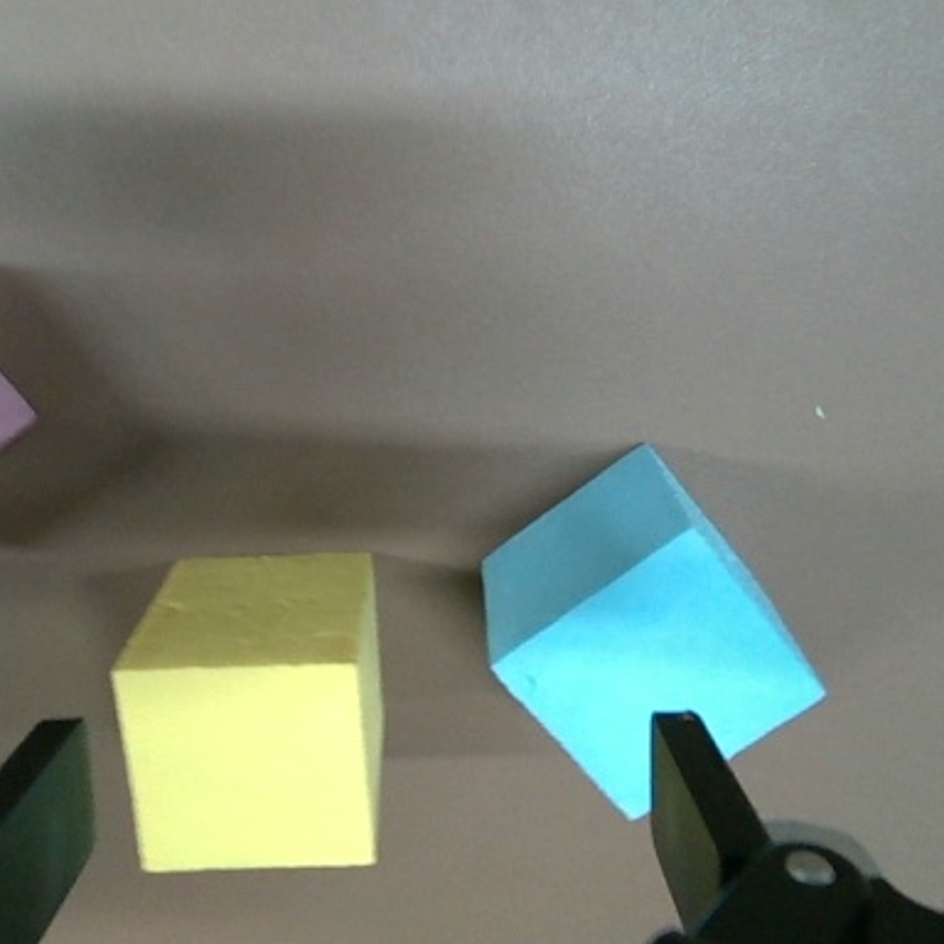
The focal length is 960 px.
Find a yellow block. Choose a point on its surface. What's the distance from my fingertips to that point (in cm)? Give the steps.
Where the fingertips would meet: pixel (373, 726), depth ≈ 16.4 cm
Yellow block: pixel (251, 706), depth ≈ 23.2 cm
Forward = object depth − fingertip depth = 23.2 − 16.4 = 6.8 cm
Right of the fingertips ≈ -3.4 cm
Down from the fingertips ≈ 2.0 cm
Distance = √(forward² + right² + down²) = √(6.8² + (-3.4)² + 2.0²) = 7.9 cm
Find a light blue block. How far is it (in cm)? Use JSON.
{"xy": [647, 630], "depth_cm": 22.9}
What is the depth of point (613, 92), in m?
0.251
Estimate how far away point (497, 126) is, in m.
0.253
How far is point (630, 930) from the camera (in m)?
0.326
